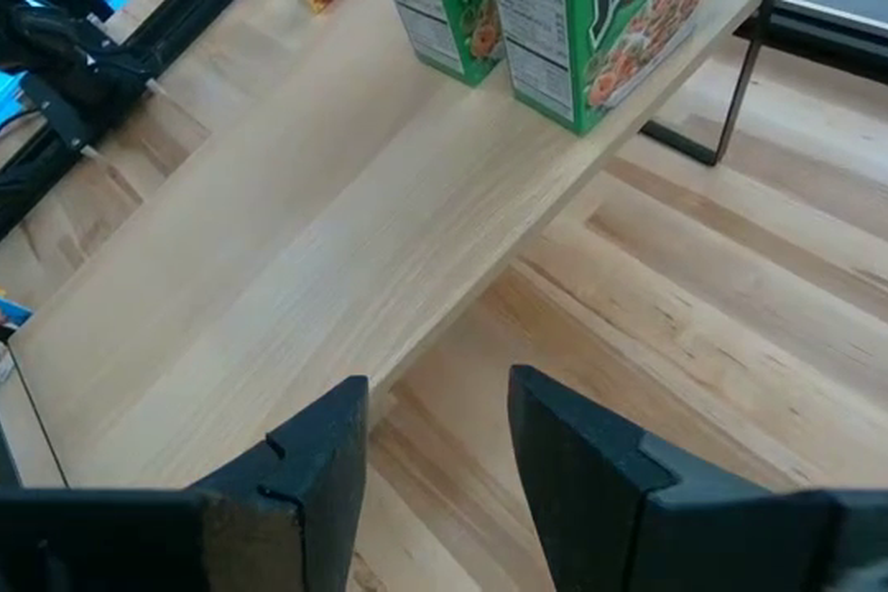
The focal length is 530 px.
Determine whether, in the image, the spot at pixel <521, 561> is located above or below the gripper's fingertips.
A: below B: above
A
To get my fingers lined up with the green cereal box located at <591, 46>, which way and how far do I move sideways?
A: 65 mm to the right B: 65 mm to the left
A
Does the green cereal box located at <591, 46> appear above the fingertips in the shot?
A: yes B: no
A
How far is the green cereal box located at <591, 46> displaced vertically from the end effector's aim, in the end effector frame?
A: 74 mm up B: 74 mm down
A
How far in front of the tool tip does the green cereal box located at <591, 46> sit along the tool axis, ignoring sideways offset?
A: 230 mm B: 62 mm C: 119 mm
C
